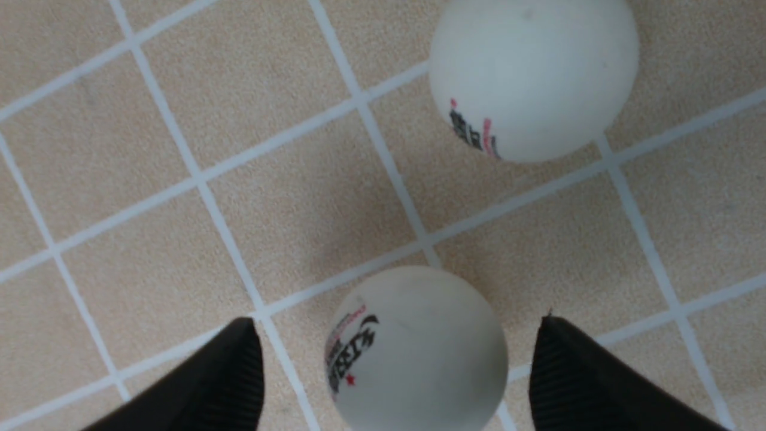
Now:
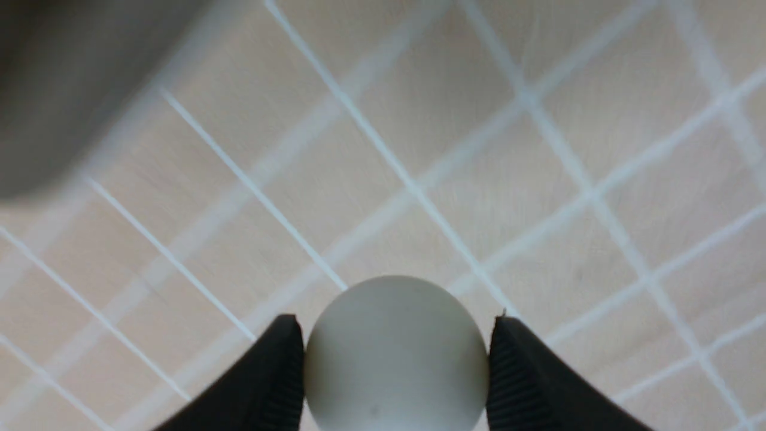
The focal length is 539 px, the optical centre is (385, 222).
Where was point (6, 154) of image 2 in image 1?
out of view
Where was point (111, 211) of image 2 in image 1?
out of view
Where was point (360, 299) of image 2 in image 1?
moved
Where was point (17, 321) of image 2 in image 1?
out of view
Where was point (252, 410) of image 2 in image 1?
on the gripper
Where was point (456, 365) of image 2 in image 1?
moved
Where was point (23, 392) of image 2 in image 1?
out of view
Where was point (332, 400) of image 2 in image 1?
moved
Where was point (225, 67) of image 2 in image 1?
out of view
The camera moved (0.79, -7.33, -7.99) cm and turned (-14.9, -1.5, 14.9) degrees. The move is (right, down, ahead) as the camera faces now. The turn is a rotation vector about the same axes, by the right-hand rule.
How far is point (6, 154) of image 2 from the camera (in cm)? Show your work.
Match in image 1: out of view, so can't triangulate
Estimated depth ≈ 19.5 cm
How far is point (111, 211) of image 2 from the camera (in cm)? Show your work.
Match in image 1: out of view, so can't triangulate
Estimated depth ≈ 20.3 cm
